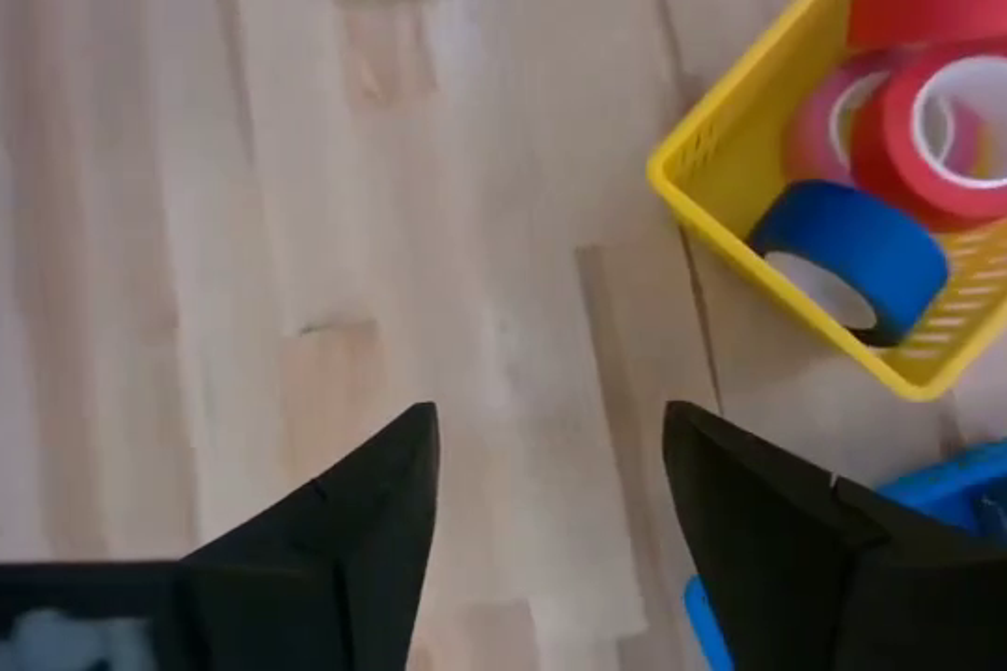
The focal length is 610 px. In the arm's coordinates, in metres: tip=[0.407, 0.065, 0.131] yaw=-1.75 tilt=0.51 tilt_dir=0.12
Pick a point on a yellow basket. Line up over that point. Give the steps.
Yellow basket: at (717, 196)
Where the gripper would land: (590, 425)
Gap right in the image ≈ 0.052 m
Gap up in the image ≈ 0.092 m
Image right, in the arm's axes = (cos(yaw), sin(yaw)) = (cos(-1.75), sin(-1.75)) = (-0.178, -0.984)
Image up, in the arm's axes = (-sin(yaw), cos(yaw)) = (0.984, -0.178)
Move = gap right × image right + gap up × image up = 0.052 × (-0.178, -0.984) + 0.092 × (0.984, -0.178) = (0.081, -0.068) m
Target = tip + move = (0.407, 0.065) + (0.081, -0.068) = (0.488, -0.003) m
Length of the move = √(0.081² + (-0.068)²) = 0.106 m
Already lined up (within 0.02 m)? 0.106 ≥ 0.02, so no
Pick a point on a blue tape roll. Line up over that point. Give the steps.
Blue tape roll: at (847, 261)
Where the gripper would land: (590, 425)
Gap right in the image ≈ 0.079 m
Gap up in the image ≈ 0.050 m
Image right, in the arm's axes = (cos(yaw), sin(yaw)) = (cos(-1.75), sin(-1.75)) = (-0.178, -0.984)
Image up, in the arm's axes = (-sin(yaw), cos(yaw)) = (0.984, -0.178)
Move = gap right × image right + gap up × image up = 0.079 × (-0.178, -0.984) + 0.050 × (0.984, -0.178) = (0.035, -0.087) m
Target = tip + move = (0.407, 0.065) + (0.035, -0.087) = (0.442, -0.022) m
Length of the move = √(0.035² + (-0.087)²) = 0.094 m
Already lined up (within 0.02 m)? 0.094 ≥ 0.02, so no
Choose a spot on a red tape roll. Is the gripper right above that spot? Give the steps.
Red tape roll: at (968, 122)
Where the gripper would land: (590, 425)
Gap right in the image ≈ 0.129 m
Gap up in the image ≈ 0.102 m
Image right, in the arm's axes = (cos(yaw), sin(yaw)) = (cos(-1.75), sin(-1.75)) = (-0.178, -0.984)
Image up, in the arm's axes = (-sin(yaw), cos(yaw)) = (0.984, -0.178)
Move = gap right × image right + gap up × image up = 0.129 × (-0.178, -0.984) + 0.102 × (0.984, -0.178) = (0.077, -0.145) m
Target = tip + move = (0.407, 0.065) + (0.077, -0.145) = (0.484, -0.080) m
Length of the move = √(0.077² + (-0.145)²) = 0.164 m
Lined up (within 0.02 m)? 0.164 ≥ 0.02, so no
